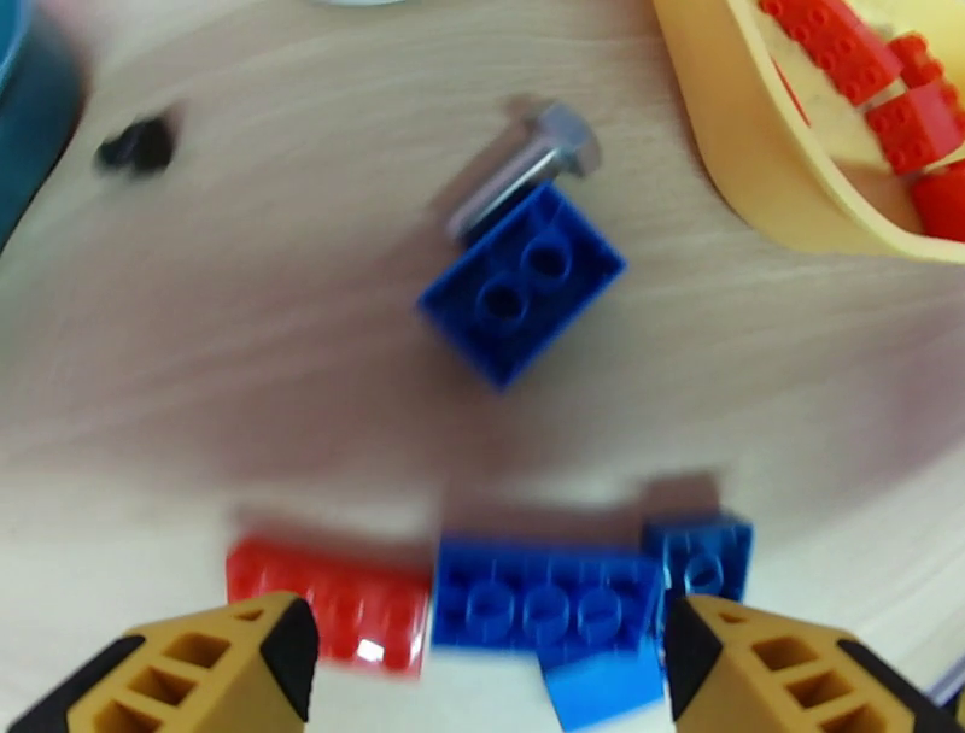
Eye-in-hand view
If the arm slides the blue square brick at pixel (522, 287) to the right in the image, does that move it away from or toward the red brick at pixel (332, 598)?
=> Away from.
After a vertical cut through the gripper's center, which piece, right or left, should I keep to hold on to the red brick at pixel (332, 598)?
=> Left.
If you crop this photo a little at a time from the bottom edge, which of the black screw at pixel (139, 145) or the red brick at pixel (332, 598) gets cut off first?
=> The red brick.
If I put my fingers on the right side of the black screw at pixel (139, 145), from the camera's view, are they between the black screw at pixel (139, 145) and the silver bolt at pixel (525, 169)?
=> Yes.
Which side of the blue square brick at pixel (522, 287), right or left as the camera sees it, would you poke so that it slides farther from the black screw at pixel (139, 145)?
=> Left.
